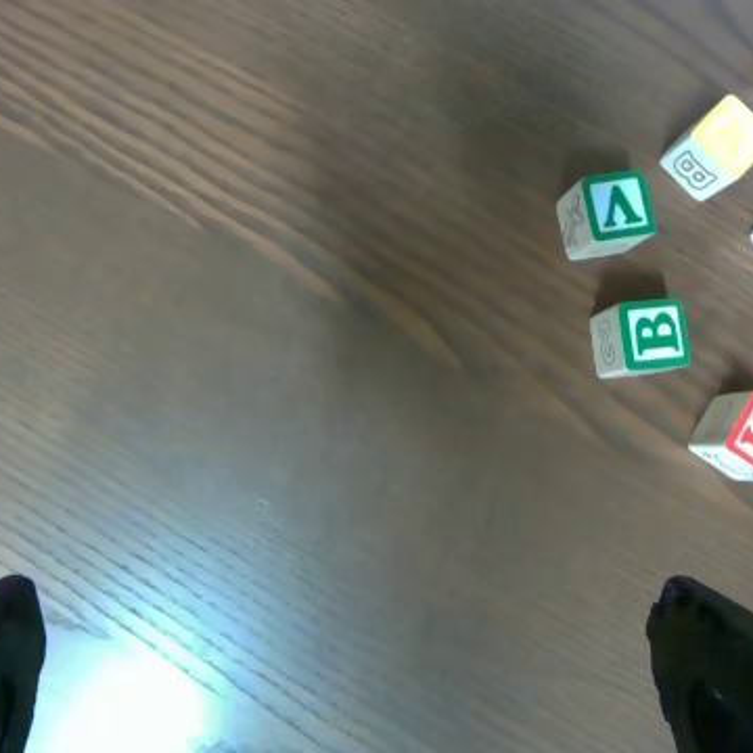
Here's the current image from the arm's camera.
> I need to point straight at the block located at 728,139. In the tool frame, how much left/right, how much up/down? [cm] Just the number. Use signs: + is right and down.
[17.7, -3.5]
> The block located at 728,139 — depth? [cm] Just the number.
30.7
